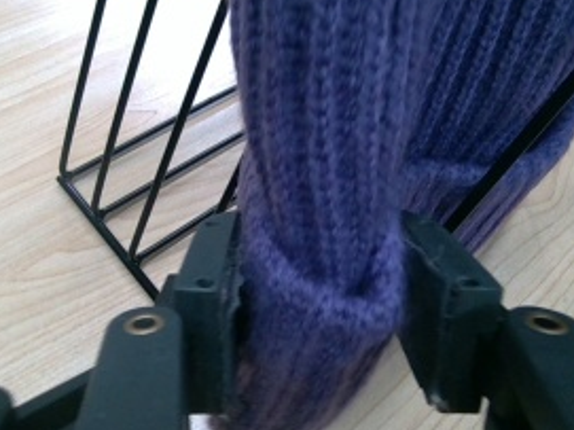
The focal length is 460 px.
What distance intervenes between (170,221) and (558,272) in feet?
0.635

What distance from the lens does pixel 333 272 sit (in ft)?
0.266

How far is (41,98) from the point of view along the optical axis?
0.848ft

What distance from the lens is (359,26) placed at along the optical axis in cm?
6.5

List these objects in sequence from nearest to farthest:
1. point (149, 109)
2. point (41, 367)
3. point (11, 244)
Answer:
1. point (41, 367)
2. point (11, 244)
3. point (149, 109)

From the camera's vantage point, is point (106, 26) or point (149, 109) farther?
point (106, 26)

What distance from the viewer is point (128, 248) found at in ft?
0.691

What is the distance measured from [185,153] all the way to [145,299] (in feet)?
0.283

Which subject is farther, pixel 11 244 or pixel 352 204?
pixel 11 244

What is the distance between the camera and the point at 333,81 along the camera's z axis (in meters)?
0.067

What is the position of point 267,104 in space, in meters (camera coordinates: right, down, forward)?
(-0.003, -0.017, 0.071)

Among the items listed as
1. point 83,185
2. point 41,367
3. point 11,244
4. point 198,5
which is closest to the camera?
point 41,367

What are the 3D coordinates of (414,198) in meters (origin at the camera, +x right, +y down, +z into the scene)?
(0.031, -0.004, 0.113)

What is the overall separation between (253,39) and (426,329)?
55 mm

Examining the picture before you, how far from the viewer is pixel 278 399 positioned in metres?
0.092

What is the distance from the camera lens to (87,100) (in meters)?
0.262

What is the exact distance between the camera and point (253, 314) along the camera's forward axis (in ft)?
0.280

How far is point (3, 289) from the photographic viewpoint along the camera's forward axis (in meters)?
0.192

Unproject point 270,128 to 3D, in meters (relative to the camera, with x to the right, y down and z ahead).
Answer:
(-0.003, -0.014, 0.072)

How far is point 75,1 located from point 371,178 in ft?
1.052

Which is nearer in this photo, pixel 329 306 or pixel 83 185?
pixel 329 306

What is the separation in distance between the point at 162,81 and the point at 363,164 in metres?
0.226

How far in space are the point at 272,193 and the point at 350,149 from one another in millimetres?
15
